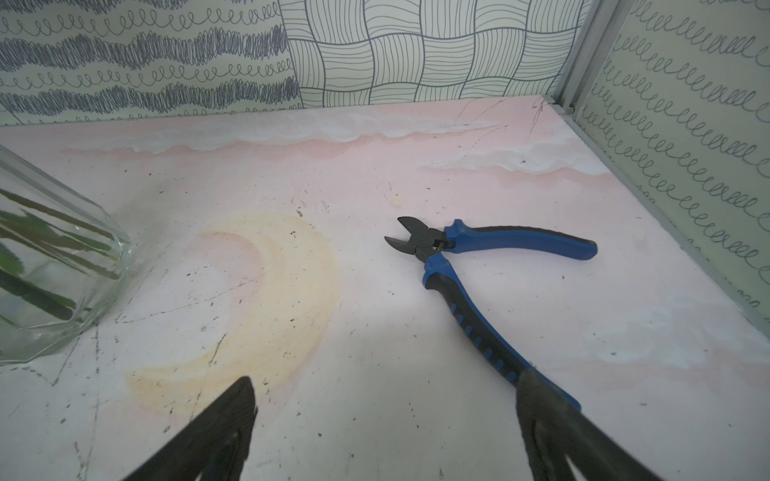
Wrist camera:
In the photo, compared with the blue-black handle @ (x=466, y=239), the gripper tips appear lower.
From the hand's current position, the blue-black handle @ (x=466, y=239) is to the right.
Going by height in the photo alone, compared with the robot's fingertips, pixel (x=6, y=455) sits lower.
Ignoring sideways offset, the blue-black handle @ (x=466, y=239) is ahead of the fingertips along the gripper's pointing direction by 4.6 inches.
